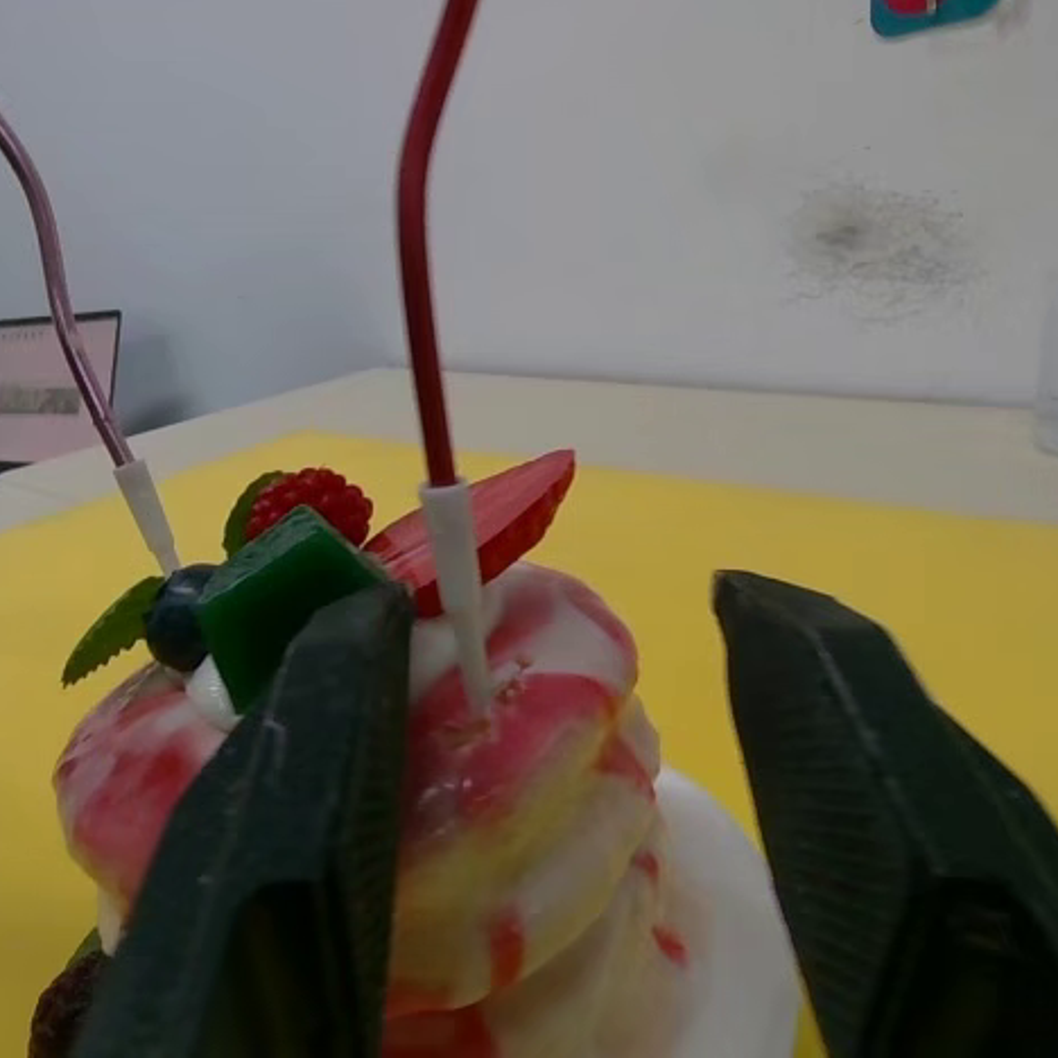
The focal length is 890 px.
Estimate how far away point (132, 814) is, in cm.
10.4
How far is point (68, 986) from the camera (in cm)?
13.2
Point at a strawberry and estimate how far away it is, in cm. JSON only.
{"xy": [317, 487], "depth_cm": 12.4}
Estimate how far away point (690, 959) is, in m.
0.138
